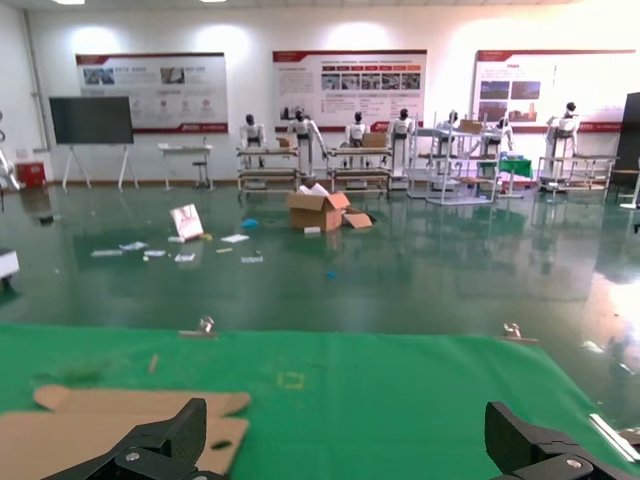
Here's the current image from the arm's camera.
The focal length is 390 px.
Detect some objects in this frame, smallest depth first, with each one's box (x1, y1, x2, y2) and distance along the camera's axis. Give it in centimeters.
brown cardboard box: [0, 385, 250, 480]; 50.0 cm
brown cardboard box: [286, 193, 349, 231]; 429.9 cm
brown cardboard box: [459, 119, 482, 133]; 635.9 cm
white metal frame cart: [407, 115, 499, 206]; 680.8 cm
brown cardboard box: [363, 133, 387, 148]; 683.8 cm
white humanoid robot: [343, 111, 369, 168]; 684.1 cm
white humanoid robot: [541, 102, 580, 185]; 690.9 cm
black flat screen monitor: [50, 97, 134, 145]; 691.2 cm
red box: [15, 162, 46, 188]; 696.4 cm
white humanoid robot: [240, 114, 266, 168]; 707.3 cm
white humanoid robot: [387, 108, 414, 177]; 710.7 cm
white humanoid robot: [287, 110, 327, 175]; 712.0 cm
white metal frame cart: [237, 146, 301, 199]; 718.7 cm
white metal frame cart: [537, 155, 618, 201]; 725.2 cm
wall poster board: [76, 53, 228, 134]; 736.0 cm
wall poster board: [472, 50, 635, 133]; 738.1 cm
wall poster board: [273, 50, 427, 132]; 747.7 cm
white metal frame cart: [158, 143, 214, 191]; 759.1 cm
black stool: [192, 161, 211, 189]; 772.9 cm

